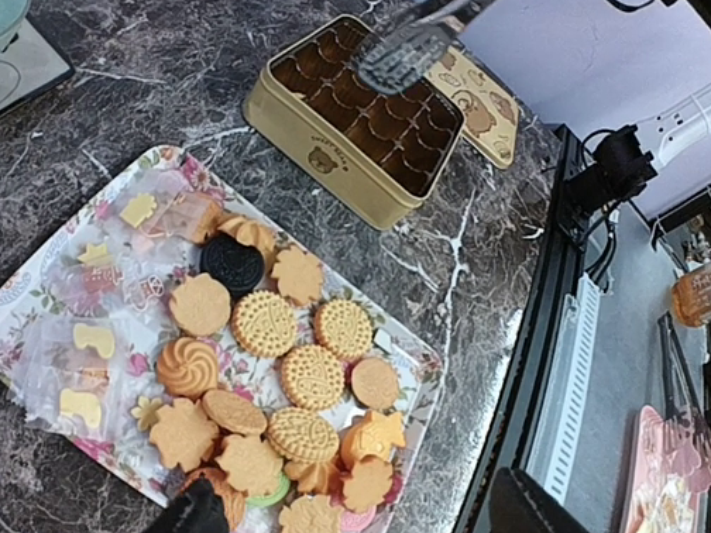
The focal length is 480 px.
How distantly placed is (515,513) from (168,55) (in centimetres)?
44.9

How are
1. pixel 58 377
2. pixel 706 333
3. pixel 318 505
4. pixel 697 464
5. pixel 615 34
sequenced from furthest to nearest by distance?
pixel 706 333, pixel 615 34, pixel 697 464, pixel 318 505, pixel 58 377

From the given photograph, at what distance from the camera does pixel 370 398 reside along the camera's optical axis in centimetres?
35.5

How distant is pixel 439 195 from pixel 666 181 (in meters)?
0.589

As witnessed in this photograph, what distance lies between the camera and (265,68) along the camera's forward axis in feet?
1.228

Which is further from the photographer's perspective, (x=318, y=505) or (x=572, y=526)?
(x=318, y=505)

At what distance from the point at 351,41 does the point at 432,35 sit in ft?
0.821

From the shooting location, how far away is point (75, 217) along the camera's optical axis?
0.280m

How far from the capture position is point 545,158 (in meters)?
0.709

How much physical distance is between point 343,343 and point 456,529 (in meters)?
0.184

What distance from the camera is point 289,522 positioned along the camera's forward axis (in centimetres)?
27.6

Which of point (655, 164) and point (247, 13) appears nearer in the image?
point (247, 13)

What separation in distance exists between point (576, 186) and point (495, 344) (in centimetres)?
33.7

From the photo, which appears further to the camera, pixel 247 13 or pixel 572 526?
pixel 247 13

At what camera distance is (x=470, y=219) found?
0.530 meters

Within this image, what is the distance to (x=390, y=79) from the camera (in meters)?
0.278

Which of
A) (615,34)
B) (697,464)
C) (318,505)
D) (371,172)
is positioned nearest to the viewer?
(318,505)

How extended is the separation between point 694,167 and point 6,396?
3.373ft

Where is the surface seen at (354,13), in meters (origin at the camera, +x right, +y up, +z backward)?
(0.000, 0.343, -0.597)

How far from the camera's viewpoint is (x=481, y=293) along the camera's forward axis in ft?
1.598

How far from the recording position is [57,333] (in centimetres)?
24.9

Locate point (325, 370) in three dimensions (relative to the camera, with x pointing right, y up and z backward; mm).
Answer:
(-21, -74, -339)

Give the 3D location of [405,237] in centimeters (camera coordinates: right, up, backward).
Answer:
(4.8, 2.7, -46.0)
